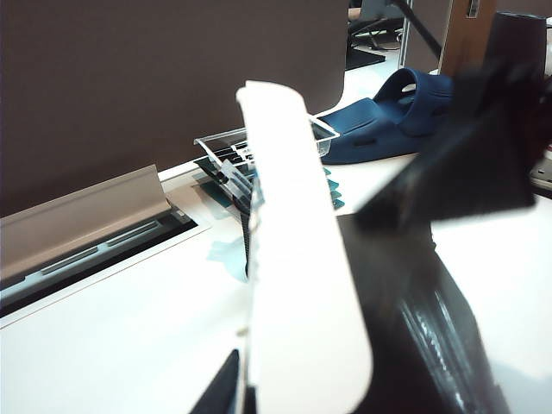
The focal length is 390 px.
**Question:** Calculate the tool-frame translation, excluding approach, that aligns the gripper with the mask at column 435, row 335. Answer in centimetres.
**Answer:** The alignment correction needed for the mask at column 435, row 335 in the tool frame is 7.4 cm to the right and 5.1 cm down.

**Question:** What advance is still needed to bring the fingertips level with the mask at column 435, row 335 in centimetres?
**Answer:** Measured along the approach axis, the fingertips are short of the mask at column 435, row 335 by 5.8 cm.

